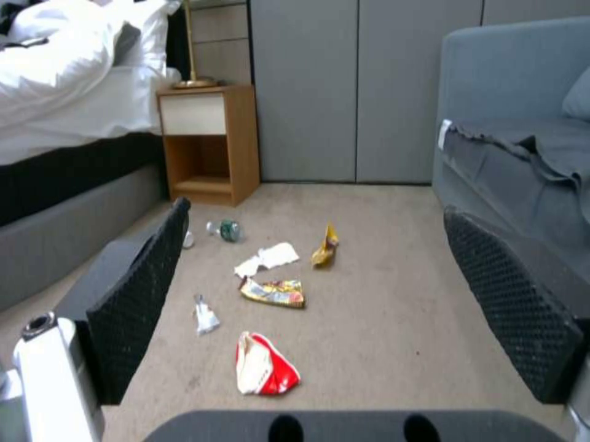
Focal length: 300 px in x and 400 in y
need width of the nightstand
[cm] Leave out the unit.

46.1

